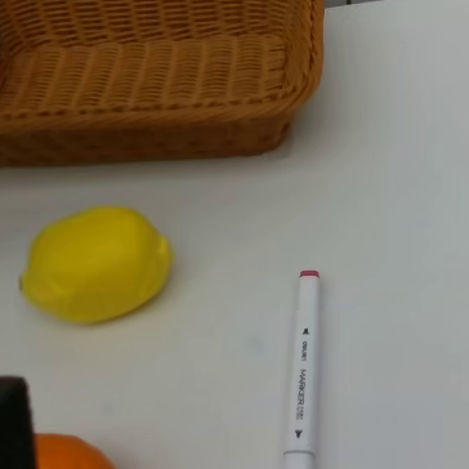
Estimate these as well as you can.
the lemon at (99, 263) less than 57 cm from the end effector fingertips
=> Yep.
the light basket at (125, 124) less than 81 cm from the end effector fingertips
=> Yep.
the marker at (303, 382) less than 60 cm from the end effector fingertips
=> Yep.
